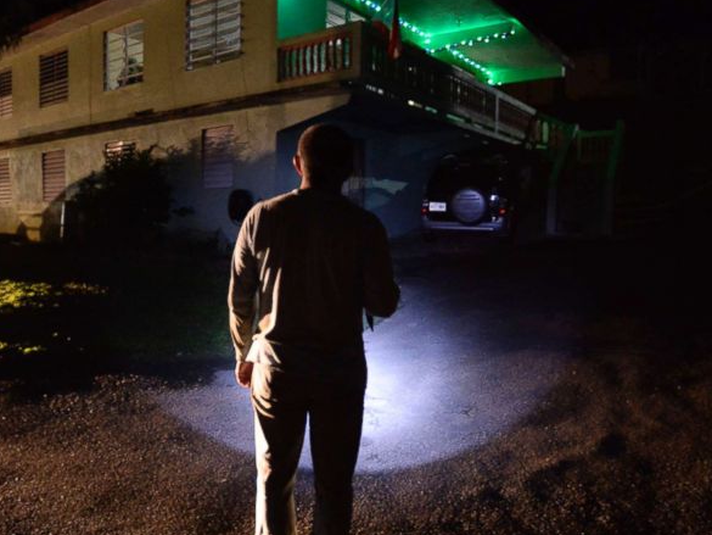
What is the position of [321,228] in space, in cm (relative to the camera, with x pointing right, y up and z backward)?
(-13, 15, -240)

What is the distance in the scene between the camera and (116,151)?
51.8ft

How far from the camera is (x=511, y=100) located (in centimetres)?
1830

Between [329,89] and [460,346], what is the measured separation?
22.0 ft

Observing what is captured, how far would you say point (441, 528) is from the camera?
321cm

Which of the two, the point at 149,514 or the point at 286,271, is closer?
the point at 286,271

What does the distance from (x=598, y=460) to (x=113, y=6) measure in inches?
593

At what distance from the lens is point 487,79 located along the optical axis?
943 inches

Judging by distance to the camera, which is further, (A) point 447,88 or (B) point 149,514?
(A) point 447,88

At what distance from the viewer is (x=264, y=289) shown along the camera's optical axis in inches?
97.6

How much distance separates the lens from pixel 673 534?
127 inches

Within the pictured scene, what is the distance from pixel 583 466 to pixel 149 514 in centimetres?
250

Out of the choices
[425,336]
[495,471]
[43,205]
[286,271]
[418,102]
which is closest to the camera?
[286,271]

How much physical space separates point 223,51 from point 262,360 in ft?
40.5

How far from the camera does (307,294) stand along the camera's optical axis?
2.40 meters

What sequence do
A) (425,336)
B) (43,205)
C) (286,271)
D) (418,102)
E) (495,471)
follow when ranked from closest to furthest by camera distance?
(286,271) → (495,471) → (425,336) → (418,102) → (43,205)

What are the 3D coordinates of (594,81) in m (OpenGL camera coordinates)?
(9.59, 7.53, -26.03)

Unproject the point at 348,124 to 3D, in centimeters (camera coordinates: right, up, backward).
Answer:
(-16, 301, -1338)

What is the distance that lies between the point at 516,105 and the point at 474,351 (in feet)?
46.6

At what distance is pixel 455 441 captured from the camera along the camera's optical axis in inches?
167

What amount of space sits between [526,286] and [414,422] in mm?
4318

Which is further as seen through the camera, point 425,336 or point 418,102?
point 418,102

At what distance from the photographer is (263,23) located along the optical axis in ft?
41.1
